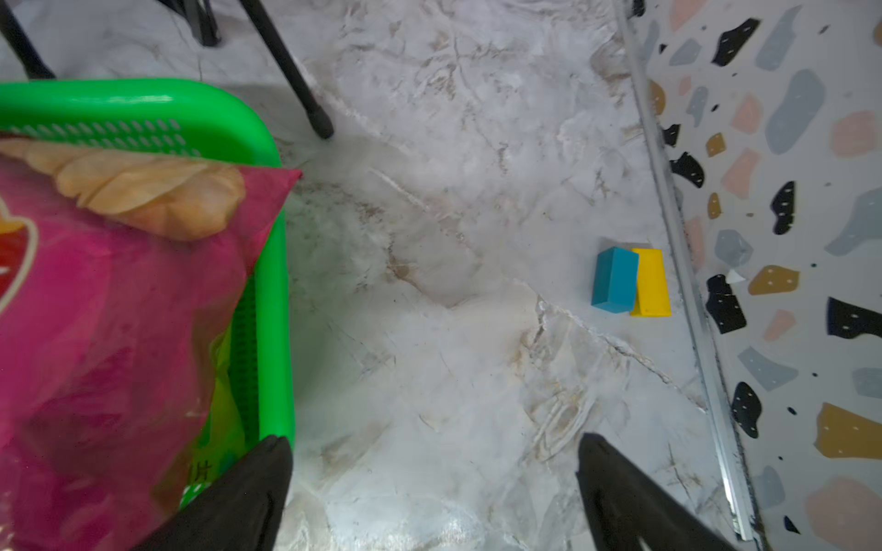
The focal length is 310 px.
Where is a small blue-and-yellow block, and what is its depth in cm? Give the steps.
Pixel: (613, 297)
Edges: (612, 312), (619, 248)
Size in the image = √((619 − 612)² + (312 − 248)²) = 64 px
Actual size ≈ 5.4 cm
Distance = focal length × actual size ÷ size in the image = 310 × 5.4 ÷ 64 = 26.2 cm
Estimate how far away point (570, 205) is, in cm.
31.0
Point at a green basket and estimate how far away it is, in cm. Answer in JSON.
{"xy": [151, 115], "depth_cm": 19.4}
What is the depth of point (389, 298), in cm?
27.2
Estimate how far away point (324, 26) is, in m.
0.328
